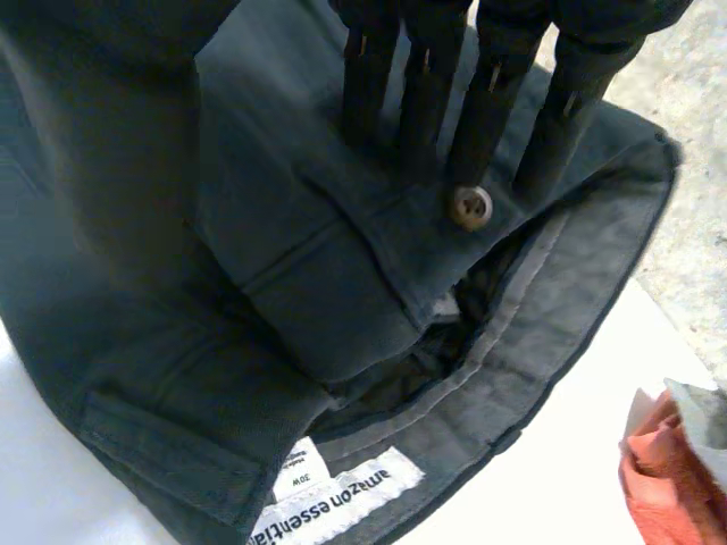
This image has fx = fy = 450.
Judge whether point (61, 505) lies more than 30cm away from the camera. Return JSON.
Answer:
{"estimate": false}
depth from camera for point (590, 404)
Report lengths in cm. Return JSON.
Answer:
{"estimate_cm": 32.1}
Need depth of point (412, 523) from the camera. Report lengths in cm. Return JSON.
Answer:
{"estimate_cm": 17.4}
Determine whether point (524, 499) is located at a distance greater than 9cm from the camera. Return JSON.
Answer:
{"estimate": true}
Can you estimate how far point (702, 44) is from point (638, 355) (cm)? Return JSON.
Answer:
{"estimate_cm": 36.8}
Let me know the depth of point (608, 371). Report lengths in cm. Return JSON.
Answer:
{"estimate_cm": 37.3}
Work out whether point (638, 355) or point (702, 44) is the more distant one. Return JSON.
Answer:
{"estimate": "point (702, 44)"}
